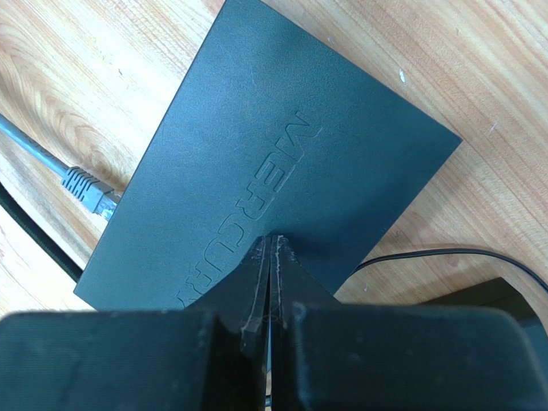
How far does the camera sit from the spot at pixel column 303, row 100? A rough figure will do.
14 cm or so.
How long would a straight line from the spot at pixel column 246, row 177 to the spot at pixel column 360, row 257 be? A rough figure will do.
Somewhere around 6 cm.
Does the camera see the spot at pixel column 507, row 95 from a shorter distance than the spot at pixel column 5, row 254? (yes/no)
yes
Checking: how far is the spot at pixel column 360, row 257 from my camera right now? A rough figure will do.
Its depth is about 15 cm.
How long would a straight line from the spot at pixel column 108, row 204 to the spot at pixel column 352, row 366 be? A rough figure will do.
Close to 17 cm.
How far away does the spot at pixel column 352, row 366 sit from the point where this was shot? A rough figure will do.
3 cm or so.
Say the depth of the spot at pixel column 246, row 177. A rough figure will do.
That's 15 cm.
